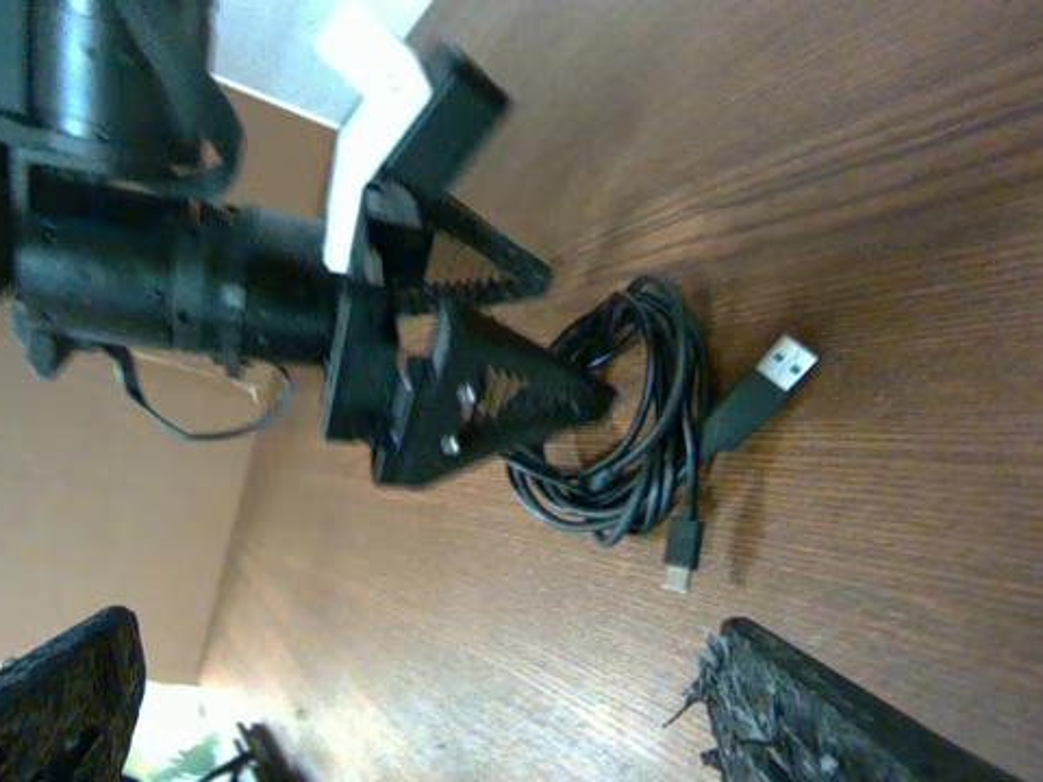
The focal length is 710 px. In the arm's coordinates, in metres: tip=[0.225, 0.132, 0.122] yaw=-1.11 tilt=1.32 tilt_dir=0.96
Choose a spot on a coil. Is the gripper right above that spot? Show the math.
Coil: pixel (646, 411)
Where the gripper would land: (997, 727)
Offset right in the picture ≈ -0.071 m
Offset up in the picture ≈ 0.114 m
Picture right, in the arm's axes = (cos(yaw), sin(yaw)) = (cos(-1.11), sin(-1.11)) = (0.445, -0.896)
Picture up, in the arm's axes = (-sin(yaw), cos(yaw)) = (0.896, 0.445)
Move = offset right × picture right + offset up × picture up = -0.071 × (0.445, -0.896) + 0.114 × (0.896, 0.445) = (0.071, 0.114) m
New position = tip + move = (0.225, 0.132) + (0.071, 0.114) = (0.296, 0.246) m
Length of the move = √(0.071² + 0.114²) = 0.134 m
Lined up (within 0.02 m)? 0.134 ≥ 0.02, so no
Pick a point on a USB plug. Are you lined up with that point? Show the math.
USB plug: pixel (787, 359)
Where the gripper would land: (997, 727)
Offset right in the picture ≈ -0.017 m
Offset up in the picture ≈ 0.105 m
Picture right, in the arm's axes = (cos(yaw), sin(yaw)) = (cos(-1.11), sin(-1.11)) = (0.445, -0.896)
Picture up, in the arm's axes = (-sin(yaw), cos(yaw)) = (0.896, 0.445)
Move = offset right × picture right + offset up × picture up = -0.017 × (0.445, -0.896) + 0.105 × (0.896, 0.445) = (0.087, 0.062) m
New position = tip + move = (0.225, 0.132) + (0.087, 0.062) = (0.312, 0.194) m
Length of the move = √(0.087² + 0.062²) = 0.107 m
Lined up (within 0.02 m)? 0.107 ≥ 0.02, so no
